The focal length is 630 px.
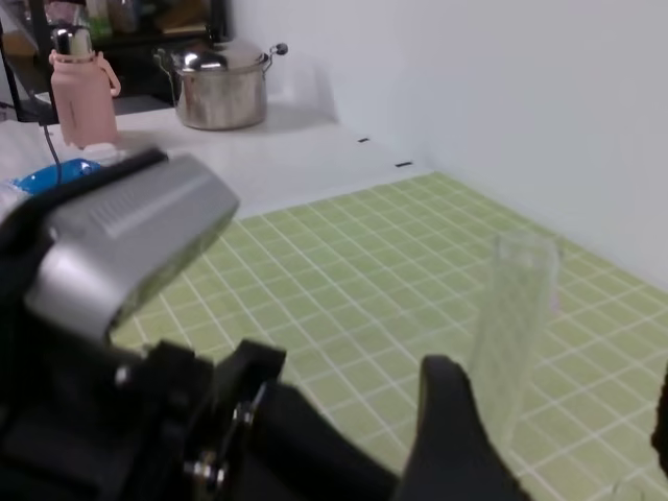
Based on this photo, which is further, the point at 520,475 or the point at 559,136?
the point at 559,136

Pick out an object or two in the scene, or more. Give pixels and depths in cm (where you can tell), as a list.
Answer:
- tube (511, 312)
- steel pot (220, 84): 129.1 cm
- pink bottle (81, 98): 120.1 cm

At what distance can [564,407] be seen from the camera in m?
0.60

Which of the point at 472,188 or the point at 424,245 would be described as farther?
the point at 472,188

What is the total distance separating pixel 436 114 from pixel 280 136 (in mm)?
353

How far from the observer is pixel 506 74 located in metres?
0.91

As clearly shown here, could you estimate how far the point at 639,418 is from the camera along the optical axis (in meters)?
0.59

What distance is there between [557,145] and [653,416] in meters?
0.41

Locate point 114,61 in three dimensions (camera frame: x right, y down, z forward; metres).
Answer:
(-0.634, -0.628, 1.941)

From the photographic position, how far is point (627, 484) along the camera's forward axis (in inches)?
20.63

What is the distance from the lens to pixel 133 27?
1792mm

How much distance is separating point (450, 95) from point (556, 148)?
232 millimetres

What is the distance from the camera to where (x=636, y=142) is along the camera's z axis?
0.76 m

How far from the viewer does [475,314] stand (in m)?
0.73

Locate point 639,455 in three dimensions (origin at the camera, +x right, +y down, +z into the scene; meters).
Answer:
(0.272, 0.162, 0.551)

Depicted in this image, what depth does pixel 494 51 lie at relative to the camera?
0.93m

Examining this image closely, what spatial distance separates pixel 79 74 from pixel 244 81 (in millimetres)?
316

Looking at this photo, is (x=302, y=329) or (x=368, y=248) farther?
(x=368, y=248)
